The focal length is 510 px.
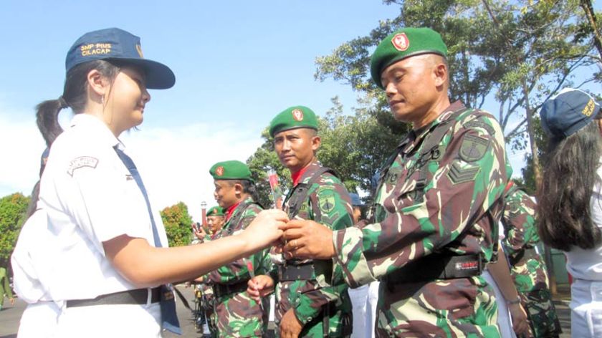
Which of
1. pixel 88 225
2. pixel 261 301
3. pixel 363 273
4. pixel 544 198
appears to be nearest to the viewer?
pixel 88 225

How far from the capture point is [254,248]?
5.89 feet

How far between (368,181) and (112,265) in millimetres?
20967

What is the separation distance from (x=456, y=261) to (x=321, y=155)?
21551mm

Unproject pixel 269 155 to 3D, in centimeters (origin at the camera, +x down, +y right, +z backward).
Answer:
(-84, -191, -3059)

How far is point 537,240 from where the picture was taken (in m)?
4.73

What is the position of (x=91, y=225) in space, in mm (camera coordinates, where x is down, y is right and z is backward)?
(167, -623, -1522)

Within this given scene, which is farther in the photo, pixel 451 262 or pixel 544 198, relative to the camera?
pixel 544 198

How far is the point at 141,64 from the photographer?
75.4 inches

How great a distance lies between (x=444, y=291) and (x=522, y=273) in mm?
3187

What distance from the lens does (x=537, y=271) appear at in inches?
185

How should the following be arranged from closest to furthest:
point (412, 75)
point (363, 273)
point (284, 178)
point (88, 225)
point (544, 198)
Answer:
1. point (88, 225)
2. point (363, 273)
3. point (412, 75)
4. point (544, 198)
5. point (284, 178)

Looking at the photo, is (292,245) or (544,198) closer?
(292,245)

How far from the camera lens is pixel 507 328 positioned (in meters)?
3.49

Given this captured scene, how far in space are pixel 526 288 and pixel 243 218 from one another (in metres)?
2.68

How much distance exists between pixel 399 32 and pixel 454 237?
103 cm

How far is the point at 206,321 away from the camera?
8.85m

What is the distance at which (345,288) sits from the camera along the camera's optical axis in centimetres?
336

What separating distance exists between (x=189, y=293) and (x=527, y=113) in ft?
57.6

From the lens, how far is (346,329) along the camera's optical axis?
340cm

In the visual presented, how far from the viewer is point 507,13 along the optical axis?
14461 millimetres

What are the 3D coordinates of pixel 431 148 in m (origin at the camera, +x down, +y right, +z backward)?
(-0.08, 0.53, -2.09)

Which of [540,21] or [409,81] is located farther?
[540,21]
